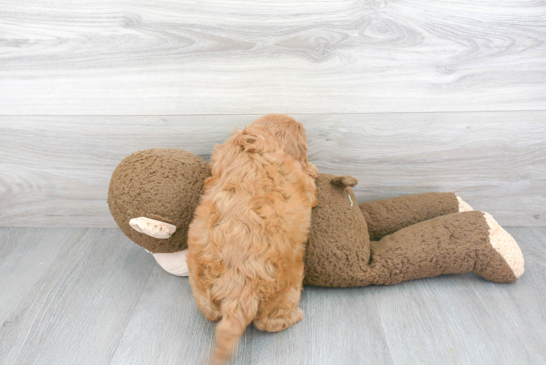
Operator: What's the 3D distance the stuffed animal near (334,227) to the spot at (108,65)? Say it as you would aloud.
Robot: four hundred forty-four millimetres
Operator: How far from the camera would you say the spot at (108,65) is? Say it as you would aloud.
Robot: seven hundred twenty-seven millimetres
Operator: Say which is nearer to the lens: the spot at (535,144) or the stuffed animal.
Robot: the stuffed animal
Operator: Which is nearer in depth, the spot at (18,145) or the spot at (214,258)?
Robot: the spot at (214,258)
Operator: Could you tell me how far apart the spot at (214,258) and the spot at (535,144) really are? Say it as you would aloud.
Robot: five hundred seventy-four millimetres
